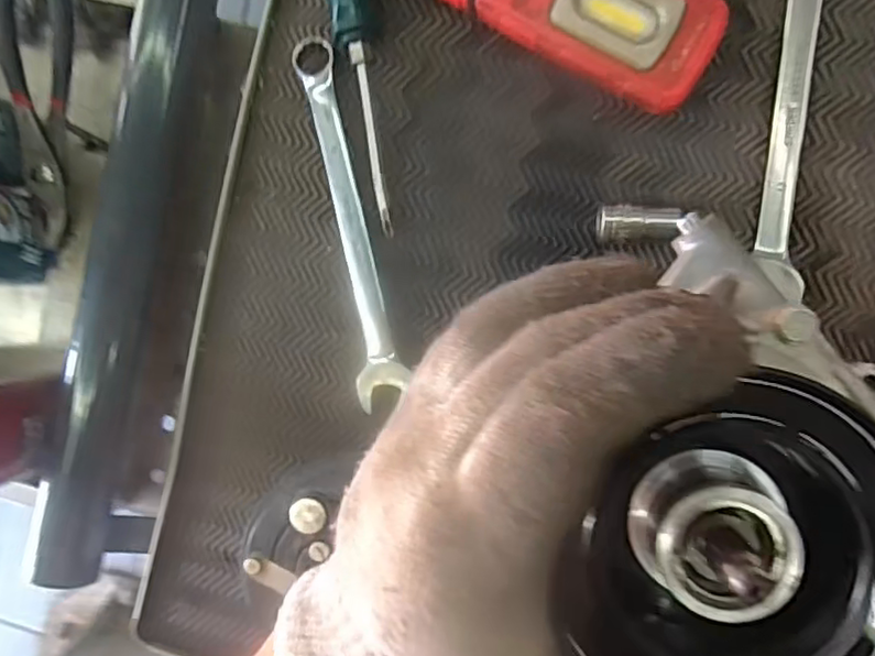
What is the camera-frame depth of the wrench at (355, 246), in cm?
36.8
